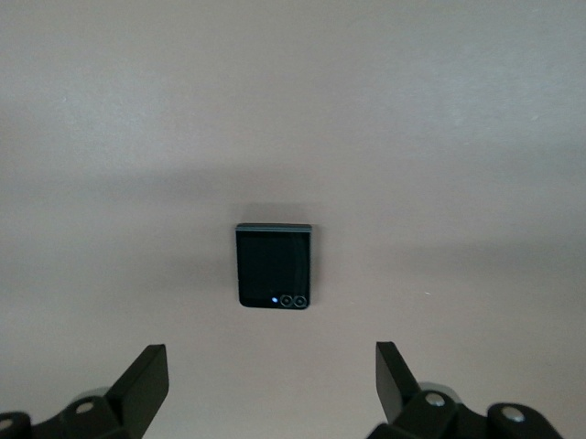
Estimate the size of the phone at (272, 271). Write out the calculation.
Actual size ≈ 8.4 cm
Edges: (272, 308), (273, 223)
Apparent size = sqrt((273 - 272)^2 + (308 - 223)^2) = 85 px
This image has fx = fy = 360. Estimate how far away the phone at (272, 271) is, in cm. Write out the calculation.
Depth = focal length * actual size / apparent size = 360 * 8.4 / 85 = 35.6 cm
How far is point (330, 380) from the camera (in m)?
0.375
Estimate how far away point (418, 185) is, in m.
0.319
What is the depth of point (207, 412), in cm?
39.9
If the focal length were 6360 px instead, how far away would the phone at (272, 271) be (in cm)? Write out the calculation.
Depth = focal length * actual size / apparent size = 6360 * 8.4 / 85 = 628.5 cm
